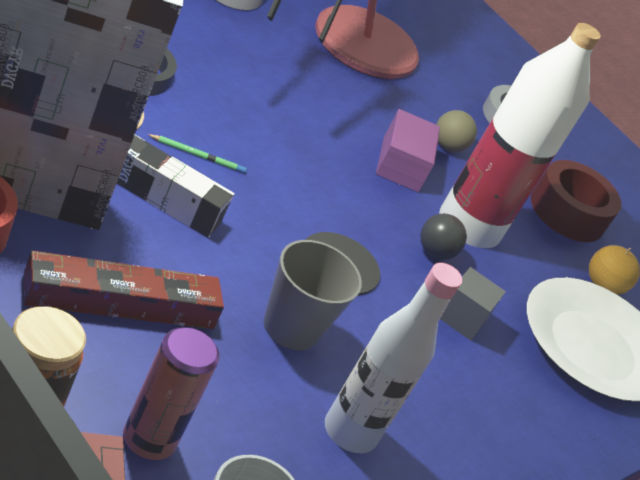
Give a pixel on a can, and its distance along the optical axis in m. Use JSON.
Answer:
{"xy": [170, 393], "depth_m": 1.157}

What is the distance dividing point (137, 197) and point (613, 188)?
684 millimetres

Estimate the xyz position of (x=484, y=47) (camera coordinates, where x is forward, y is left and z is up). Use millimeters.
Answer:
(2055, -258, 301)

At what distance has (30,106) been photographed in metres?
1.310

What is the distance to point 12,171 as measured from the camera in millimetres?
1363

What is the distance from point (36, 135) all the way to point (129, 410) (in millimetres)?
300

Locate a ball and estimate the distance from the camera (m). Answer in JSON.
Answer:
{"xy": [443, 236], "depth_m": 1.573}

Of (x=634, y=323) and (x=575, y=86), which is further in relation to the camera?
(x=634, y=323)

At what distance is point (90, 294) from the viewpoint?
130.6cm

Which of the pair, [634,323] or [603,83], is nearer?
[634,323]

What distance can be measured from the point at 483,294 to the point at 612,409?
0.671 ft

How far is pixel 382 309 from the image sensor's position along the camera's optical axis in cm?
150.3

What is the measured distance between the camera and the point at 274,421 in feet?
4.314

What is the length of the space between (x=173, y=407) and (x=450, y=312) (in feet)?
1.488

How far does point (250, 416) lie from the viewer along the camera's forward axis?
4.290 ft

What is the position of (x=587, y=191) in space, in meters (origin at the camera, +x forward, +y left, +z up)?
(1.811, -0.369, 0.067)

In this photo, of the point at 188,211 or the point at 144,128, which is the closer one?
the point at 188,211

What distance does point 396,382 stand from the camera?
1257 mm

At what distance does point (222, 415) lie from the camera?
1.295 meters
